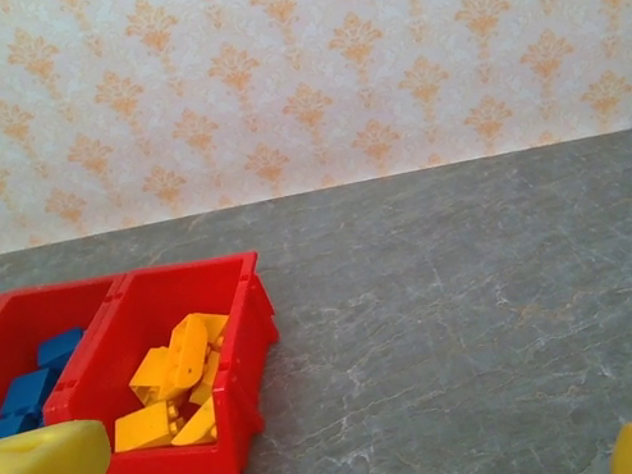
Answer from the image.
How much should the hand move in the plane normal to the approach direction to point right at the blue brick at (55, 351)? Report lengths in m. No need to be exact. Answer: You'd move 0.27m to the left and 0.20m down.
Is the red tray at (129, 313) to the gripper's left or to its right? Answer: Left, I think.
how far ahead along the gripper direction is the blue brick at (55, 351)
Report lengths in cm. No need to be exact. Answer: Approx. 29cm.
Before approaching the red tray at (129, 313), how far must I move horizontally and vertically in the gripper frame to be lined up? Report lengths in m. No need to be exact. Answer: Move the gripper 0.19m to the left and 0.15m down.
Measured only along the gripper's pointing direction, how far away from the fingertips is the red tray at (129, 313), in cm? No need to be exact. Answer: Roughly 28cm ahead of the tips.
